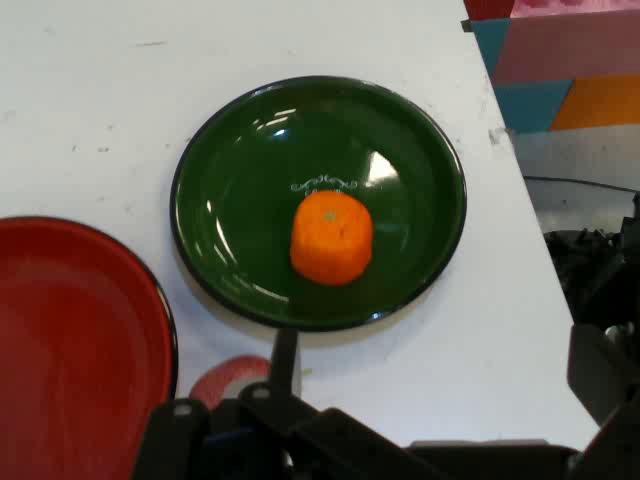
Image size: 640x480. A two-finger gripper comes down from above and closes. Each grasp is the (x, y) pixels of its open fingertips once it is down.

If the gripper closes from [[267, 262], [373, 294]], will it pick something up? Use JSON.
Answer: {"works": false, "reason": "slips"}

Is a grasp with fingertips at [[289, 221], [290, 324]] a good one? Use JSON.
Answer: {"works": false, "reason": "slips"}

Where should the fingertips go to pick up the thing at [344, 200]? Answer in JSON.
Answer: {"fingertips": [[277, 245], [384, 241]]}

